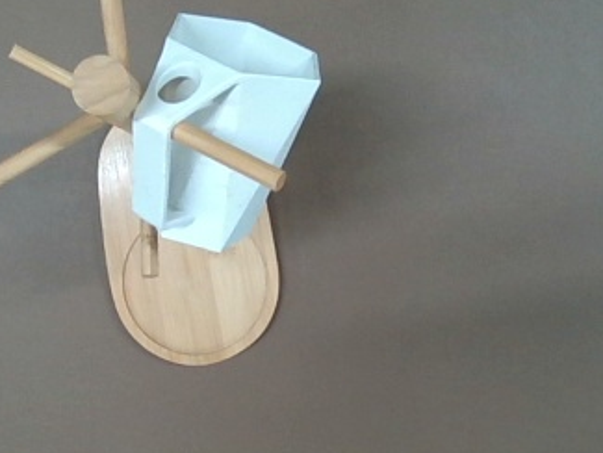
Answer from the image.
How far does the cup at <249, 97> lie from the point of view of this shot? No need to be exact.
The camera is 31cm from the cup at <249, 97>.
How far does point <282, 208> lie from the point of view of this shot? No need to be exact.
The camera is 59cm from point <282, 208>.
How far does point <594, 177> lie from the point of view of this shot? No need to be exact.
The camera is 61cm from point <594, 177>.
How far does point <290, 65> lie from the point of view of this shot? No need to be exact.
The camera is 33cm from point <290, 65>.
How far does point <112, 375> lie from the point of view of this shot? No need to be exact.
The camera is 59cm from point <112, 375>.
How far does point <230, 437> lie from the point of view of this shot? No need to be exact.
The camera is 60cm from point <230, 437>.
